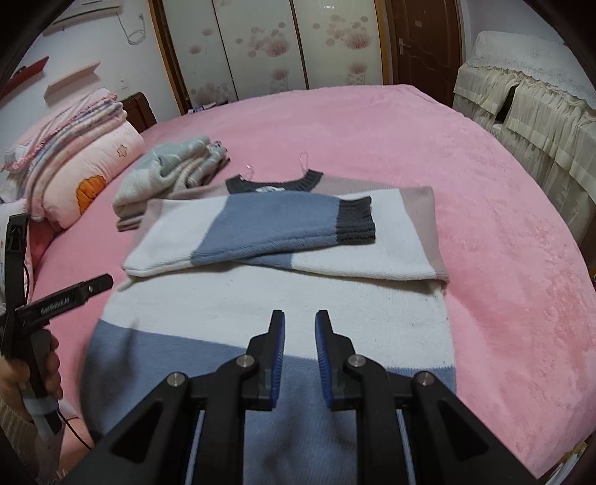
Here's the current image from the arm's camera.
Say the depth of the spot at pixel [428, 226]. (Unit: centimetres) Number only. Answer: 25.0
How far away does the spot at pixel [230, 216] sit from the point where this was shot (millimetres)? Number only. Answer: 311
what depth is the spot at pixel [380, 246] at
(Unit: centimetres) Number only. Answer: 24.6
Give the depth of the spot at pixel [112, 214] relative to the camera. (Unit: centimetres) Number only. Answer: 49.3
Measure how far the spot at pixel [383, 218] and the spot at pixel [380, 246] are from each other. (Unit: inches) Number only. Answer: 1.9
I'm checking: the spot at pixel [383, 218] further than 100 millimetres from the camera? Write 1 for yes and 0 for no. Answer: 1
